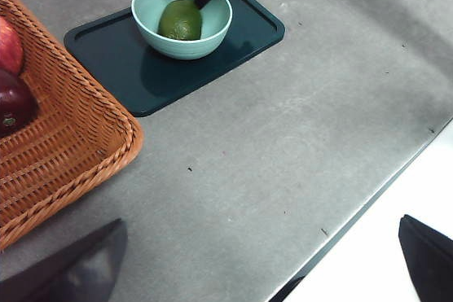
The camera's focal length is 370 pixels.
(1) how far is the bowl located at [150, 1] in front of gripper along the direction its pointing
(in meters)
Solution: Roughly 0.405m.
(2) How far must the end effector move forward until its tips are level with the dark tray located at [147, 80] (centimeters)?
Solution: Approx. 34.9cm.
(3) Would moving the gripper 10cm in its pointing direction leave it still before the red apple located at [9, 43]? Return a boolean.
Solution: true
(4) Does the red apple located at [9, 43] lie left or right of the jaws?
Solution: Hmm, left.
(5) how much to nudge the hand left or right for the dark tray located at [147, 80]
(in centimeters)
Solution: About 14.6cm left.
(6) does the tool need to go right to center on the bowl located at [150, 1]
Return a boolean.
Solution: false
